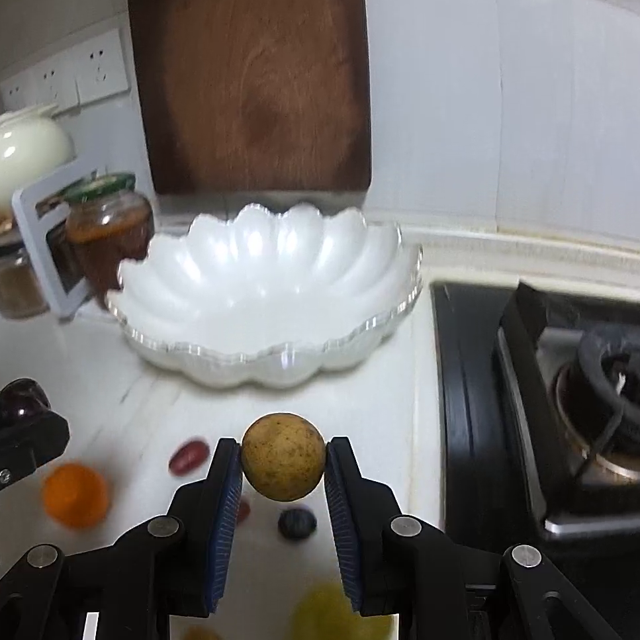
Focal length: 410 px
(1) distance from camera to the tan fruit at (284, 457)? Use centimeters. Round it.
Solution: 11 cm
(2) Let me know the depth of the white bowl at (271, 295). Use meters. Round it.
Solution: 0.43 m
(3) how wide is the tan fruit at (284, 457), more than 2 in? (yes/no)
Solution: no
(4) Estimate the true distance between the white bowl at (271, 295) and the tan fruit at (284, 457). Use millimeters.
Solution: 329 mm
